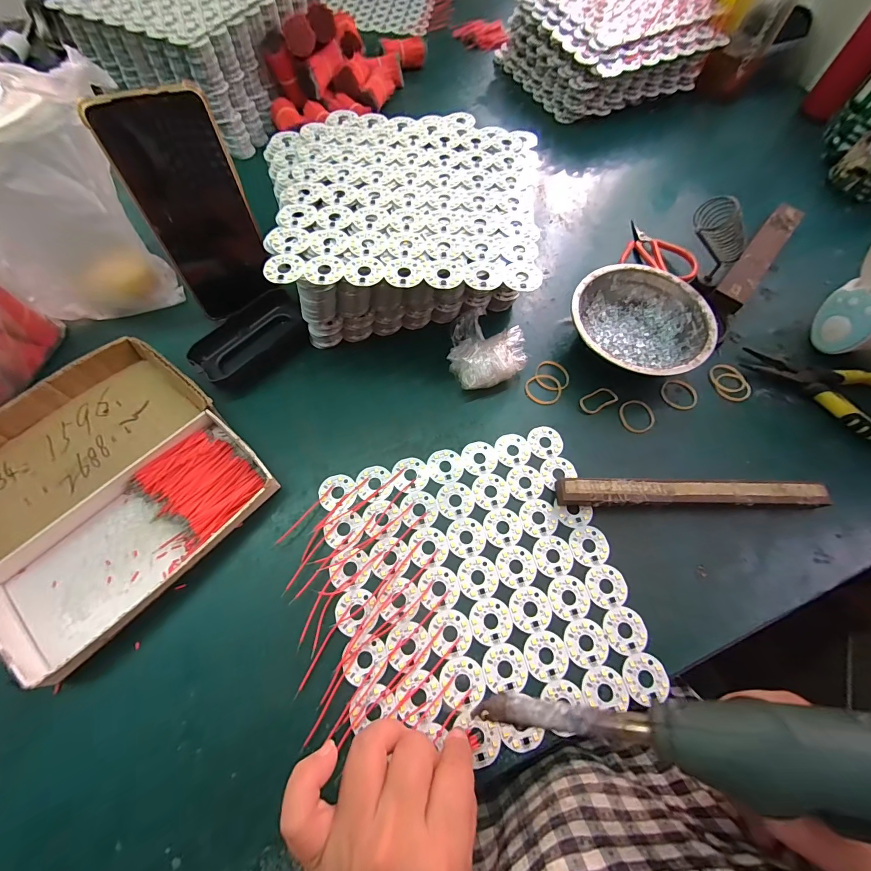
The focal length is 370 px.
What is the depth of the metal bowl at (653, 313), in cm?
36.4
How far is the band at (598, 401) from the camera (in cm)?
34.8
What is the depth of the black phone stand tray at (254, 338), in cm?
36.2
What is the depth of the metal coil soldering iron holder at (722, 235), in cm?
34.6
